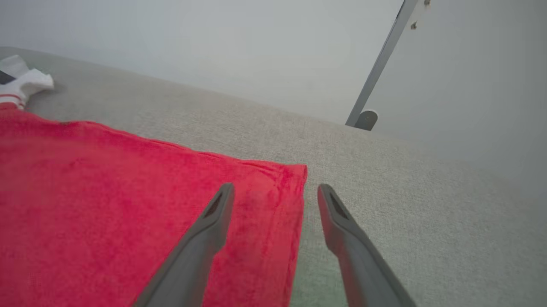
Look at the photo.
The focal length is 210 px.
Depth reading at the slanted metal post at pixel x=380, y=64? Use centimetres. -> 38.9 cm
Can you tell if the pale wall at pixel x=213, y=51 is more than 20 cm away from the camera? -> yep
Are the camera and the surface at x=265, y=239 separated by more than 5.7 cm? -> yep
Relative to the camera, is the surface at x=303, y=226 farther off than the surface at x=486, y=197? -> nope
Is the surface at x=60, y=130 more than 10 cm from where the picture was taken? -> yep
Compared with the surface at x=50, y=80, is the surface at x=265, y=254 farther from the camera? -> nope
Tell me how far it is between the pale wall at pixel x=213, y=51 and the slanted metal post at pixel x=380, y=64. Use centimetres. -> 32.1 cm
